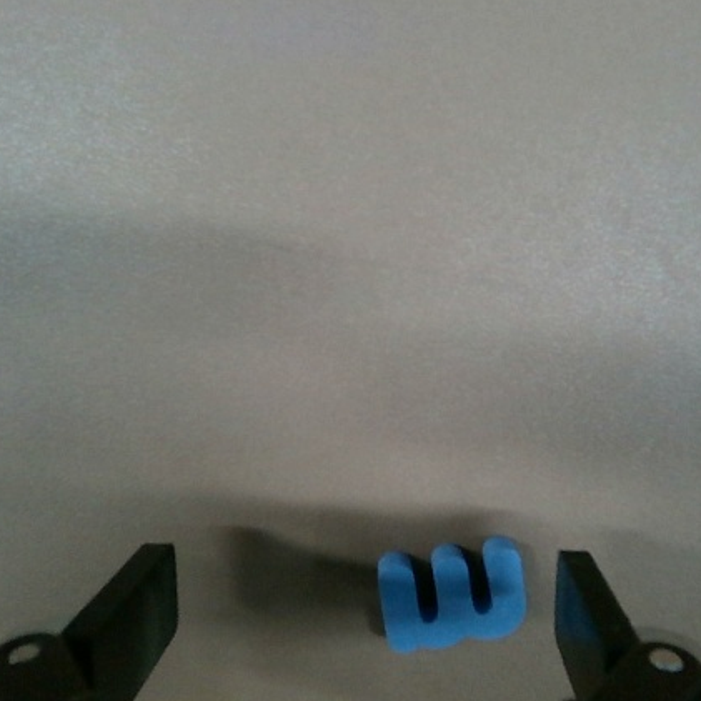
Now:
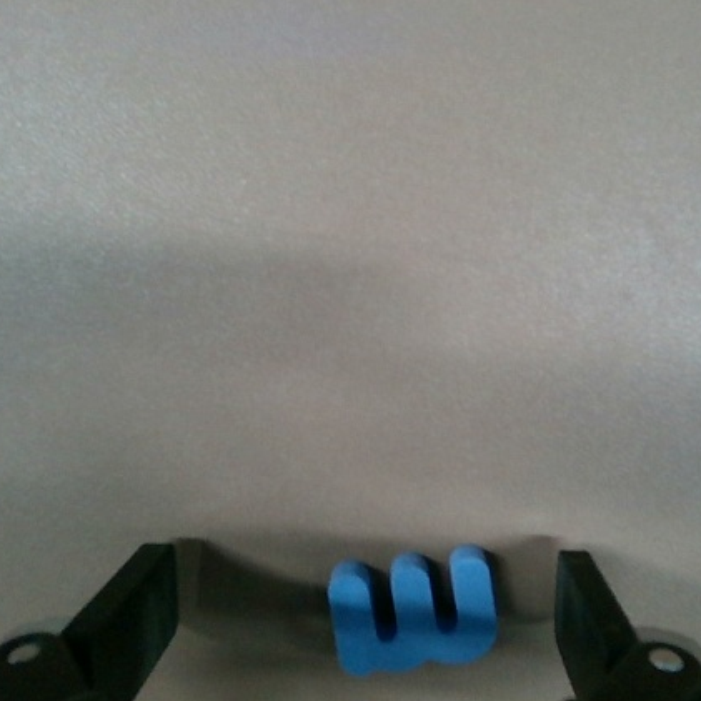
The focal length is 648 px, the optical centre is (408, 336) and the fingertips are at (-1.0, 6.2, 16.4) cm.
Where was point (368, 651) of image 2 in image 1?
[412, 631]
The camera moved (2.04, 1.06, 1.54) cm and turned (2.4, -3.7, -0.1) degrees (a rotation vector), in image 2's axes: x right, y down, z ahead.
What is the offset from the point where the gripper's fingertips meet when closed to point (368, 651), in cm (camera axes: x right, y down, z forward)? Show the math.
Same point in image 1: (412, 631)
Lens distortion: small
With the camera's turn undone = (412, 631) rotated by (-2.4, 3.7, 0.1) degrees = (454, 665)
Disparity in x = 454 − 368 = 86 px
Pixels from centre = 454 − 408 = 46 px
Depth = (focal length × move right − pixels from centre × move ahead) ÷ disparity = (648 × 2.04 − 46 × 1.54) ÷ 86 = (1321.92 − 70.84) ÷ 86 = 1251.08 ÷ 86 = 14.5 cm
Right of the camera = (x − centre x) × depth ÷ focal length = (368 − 408) × 14.5 ÷ 648 = -0.9 cm
Down from the camera = (y − centre y) × depth ÷ focal length = (651 − 336) × 14.5 ÷ 648 = 7.0 cm
From the fingertips = (right, down, depth) − fingertips = (-0.9, 7.0, 14.5) − (-1.0, 6.2, 16.4) = (0.1, 0.8, -1.9) cm
Between the fingers? yes
